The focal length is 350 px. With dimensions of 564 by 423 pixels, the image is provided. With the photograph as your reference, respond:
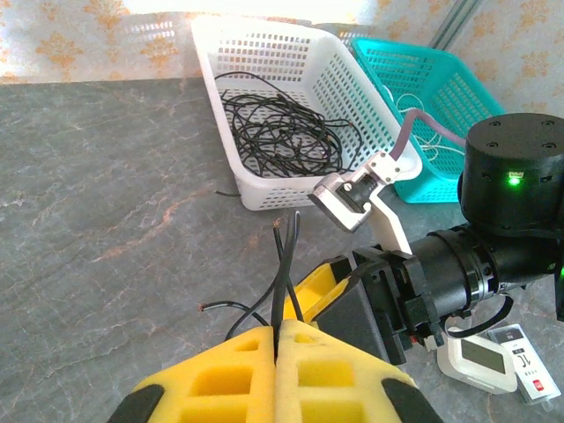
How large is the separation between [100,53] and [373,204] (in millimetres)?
511

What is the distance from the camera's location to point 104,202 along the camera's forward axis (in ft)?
1.390

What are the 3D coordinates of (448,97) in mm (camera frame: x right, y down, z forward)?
(355, -240, 718)

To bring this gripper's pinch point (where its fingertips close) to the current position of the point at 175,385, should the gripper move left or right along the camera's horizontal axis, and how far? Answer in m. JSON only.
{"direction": "left", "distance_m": 0.020}

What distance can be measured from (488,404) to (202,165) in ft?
1.547

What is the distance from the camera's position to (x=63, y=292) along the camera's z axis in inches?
13.86

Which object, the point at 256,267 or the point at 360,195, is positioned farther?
the point at 256,267

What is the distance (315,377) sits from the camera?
72 mm

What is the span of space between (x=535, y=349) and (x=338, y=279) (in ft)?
1.239

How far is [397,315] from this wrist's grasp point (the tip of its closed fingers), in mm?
144

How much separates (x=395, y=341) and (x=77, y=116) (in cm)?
50.3

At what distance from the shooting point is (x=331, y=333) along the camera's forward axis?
0.207 m

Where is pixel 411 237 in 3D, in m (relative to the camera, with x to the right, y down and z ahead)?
(0.203, 0.038, 0.526)

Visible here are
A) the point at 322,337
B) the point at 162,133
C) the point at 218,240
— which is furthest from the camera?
the point at 162,133

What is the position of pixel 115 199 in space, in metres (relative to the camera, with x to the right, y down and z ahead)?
(-0.203, -0.016, 0.430)

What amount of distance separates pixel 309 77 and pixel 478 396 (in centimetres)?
56.1

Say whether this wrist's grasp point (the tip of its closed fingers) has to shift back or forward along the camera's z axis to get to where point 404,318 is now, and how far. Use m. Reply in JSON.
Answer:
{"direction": "forward", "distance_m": 0.119}

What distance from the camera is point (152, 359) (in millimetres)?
339

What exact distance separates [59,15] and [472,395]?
723mm

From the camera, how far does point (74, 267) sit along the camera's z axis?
0.370 meters

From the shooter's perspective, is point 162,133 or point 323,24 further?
point 323,24

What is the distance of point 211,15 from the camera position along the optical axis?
55.5 cm

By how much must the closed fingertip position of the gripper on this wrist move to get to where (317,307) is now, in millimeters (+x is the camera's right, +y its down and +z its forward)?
(25, 26, 130)

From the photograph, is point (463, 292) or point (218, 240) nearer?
point (463, 292)

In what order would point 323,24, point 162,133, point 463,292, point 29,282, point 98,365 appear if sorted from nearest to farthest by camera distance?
1. point 463,292
2. point 98,365
3. point 29,282
4. point 162,133
5. point 323,24

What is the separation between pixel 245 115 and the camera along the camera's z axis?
1.888 ft

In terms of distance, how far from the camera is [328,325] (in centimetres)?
20.7
